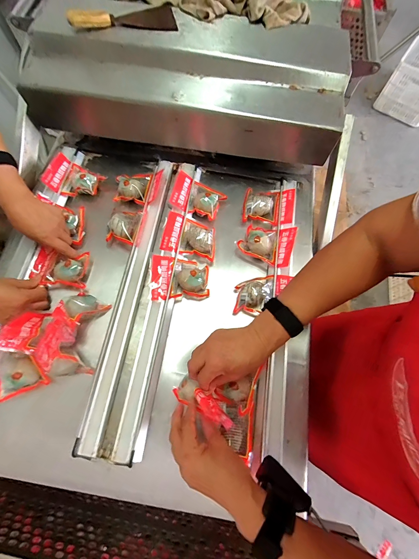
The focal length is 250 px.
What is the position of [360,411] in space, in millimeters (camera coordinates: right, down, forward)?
(241, 211, 400)

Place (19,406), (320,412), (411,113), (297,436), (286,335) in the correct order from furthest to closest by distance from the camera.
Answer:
(411,113), (320,412), (19,406), (297,436), (286,335)

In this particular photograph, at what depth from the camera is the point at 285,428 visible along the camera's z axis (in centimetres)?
44.1

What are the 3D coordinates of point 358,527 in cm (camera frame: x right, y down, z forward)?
(60.0, 100.1, 101.0)

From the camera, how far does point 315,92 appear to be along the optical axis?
50.0 centimetres

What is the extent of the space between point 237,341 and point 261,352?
38 millimetres

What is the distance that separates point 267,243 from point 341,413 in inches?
13.70

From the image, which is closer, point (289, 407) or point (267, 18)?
point (289, 407)

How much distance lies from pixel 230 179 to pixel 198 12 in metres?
0.335

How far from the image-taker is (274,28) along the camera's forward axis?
0.521m

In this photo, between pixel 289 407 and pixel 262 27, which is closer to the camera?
pixel 289 407

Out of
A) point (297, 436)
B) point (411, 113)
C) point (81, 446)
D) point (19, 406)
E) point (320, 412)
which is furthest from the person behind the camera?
point (411, 113)

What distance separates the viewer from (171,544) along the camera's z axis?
48.3cm

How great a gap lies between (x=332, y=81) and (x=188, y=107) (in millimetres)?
287

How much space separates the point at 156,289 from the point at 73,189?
320 millimetres

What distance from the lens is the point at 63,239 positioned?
48.6cm

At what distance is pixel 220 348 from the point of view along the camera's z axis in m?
0.362

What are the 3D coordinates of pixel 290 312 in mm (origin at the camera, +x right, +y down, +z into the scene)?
(114, 46, 351)

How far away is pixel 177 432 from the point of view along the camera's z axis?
1.230 ft

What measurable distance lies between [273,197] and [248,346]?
353 millimetres

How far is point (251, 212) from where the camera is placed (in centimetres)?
54.8

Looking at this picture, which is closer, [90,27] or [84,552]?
[84,552]

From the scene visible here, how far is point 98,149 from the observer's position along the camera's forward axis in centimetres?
62.2
